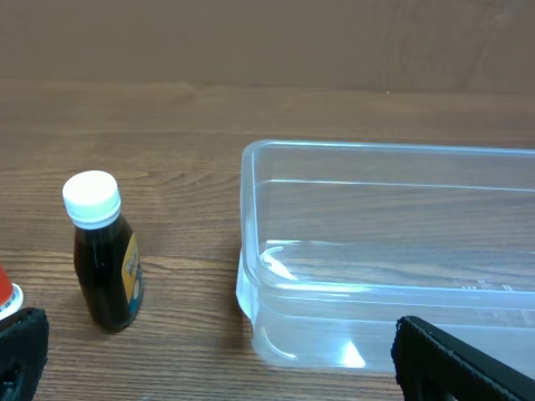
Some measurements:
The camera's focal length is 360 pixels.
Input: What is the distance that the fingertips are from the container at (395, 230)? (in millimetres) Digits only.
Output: 262
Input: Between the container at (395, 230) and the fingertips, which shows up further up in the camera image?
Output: the container at (395, 230)
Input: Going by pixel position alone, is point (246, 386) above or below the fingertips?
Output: below
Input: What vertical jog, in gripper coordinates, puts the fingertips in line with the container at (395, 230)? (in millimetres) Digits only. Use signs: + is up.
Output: -86
